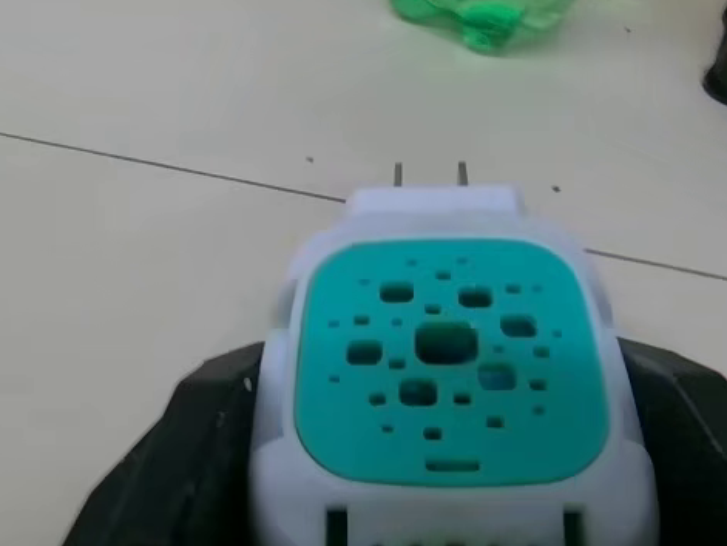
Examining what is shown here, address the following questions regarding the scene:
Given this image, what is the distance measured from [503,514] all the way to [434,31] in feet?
0.57

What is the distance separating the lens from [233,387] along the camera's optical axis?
0.08 metres

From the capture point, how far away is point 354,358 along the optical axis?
0.08 metres

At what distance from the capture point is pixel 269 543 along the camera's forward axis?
68 millimetres

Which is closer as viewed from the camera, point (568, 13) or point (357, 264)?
point (357, 264)

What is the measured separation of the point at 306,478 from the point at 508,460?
0.02m

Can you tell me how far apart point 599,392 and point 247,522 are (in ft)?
0.15

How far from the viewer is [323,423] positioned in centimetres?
7.3

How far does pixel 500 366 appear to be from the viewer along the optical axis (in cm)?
7.9

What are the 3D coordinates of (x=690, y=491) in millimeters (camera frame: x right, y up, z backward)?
(37, -25, -67)

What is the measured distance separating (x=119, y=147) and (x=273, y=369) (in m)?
0.10

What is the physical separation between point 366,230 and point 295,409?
0.03 m

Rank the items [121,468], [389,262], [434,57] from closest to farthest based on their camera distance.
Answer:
[121,468] → [389,262] → [434,57]

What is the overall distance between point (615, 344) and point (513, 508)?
0.03 m

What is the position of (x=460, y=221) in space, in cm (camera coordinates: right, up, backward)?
(1.6, 0.8, -9.8)

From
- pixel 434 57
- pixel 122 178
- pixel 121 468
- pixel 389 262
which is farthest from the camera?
pixel 434 57

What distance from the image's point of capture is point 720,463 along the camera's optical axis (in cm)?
6.3

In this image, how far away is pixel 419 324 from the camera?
0.08 m

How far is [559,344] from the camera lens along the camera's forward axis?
8.0 centimetres

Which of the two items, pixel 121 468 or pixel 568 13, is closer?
pixel 121 468

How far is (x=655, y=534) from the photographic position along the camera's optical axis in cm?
6.9

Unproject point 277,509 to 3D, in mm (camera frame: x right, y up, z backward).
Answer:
(-10, -27, -68)
